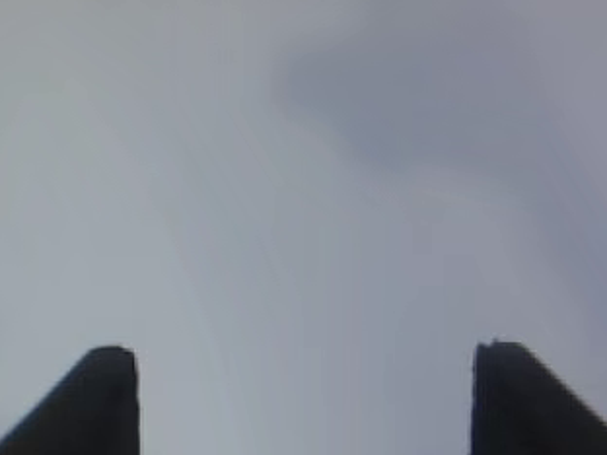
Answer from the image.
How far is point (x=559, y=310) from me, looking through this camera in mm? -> 345mm
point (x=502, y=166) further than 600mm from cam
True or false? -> False
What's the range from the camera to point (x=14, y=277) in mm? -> 344mm
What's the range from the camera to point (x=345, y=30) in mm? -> 359mm
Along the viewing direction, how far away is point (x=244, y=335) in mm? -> 342mm
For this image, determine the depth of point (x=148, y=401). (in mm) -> 339mm
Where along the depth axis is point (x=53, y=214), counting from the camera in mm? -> 347mm
